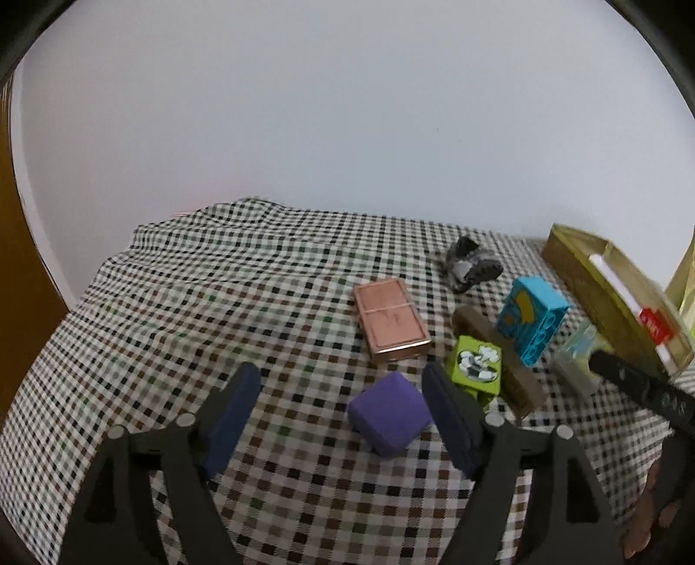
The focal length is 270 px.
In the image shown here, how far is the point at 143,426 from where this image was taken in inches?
5.14

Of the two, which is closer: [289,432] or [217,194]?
[289,432]

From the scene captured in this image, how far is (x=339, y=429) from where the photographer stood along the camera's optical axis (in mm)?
145

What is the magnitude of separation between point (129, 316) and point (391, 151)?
0.375 metres

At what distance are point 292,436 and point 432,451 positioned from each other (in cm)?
8.4

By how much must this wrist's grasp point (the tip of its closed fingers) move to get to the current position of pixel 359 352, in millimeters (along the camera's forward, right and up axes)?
(59, 13, -6)

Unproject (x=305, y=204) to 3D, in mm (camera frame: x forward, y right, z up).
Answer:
(395, -56, 140)

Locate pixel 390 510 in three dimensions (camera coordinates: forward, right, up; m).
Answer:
(0.106, 0.026, -0.114)

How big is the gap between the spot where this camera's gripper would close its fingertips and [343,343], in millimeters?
65

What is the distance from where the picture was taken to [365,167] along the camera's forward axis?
1.131ft

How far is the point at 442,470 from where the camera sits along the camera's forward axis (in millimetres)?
122

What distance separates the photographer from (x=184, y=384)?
0.161 metres

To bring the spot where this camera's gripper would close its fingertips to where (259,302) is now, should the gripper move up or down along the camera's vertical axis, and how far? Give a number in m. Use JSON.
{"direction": "up", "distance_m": 0.029}

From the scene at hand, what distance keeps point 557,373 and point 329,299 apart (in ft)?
0.701

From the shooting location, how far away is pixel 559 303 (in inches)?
5.41

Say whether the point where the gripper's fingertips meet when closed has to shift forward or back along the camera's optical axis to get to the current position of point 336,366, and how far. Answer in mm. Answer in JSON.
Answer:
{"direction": "forward", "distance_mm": 50}

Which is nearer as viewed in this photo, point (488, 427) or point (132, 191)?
point (488, 427)

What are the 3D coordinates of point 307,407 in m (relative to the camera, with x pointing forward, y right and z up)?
(0.156, -0.021, -0.070)

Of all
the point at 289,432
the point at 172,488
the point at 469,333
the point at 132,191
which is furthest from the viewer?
the point at 132,191

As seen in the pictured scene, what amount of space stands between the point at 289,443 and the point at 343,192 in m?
0.337

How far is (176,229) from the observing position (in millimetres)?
310

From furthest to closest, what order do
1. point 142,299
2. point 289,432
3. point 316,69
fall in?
point 316,69 > point 142,299 > point 289,432

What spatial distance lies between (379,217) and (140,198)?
1.637 feet

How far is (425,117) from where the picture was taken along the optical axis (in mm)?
284

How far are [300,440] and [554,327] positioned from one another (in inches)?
7.28

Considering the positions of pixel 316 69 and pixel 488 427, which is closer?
pixel 488 427

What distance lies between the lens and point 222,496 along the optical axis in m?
0.107
